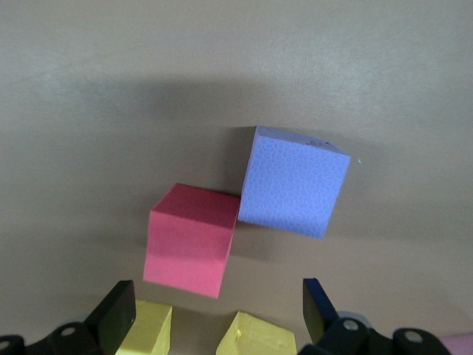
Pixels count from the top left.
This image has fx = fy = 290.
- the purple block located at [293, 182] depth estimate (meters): 0.18
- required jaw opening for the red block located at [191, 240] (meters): 0.06
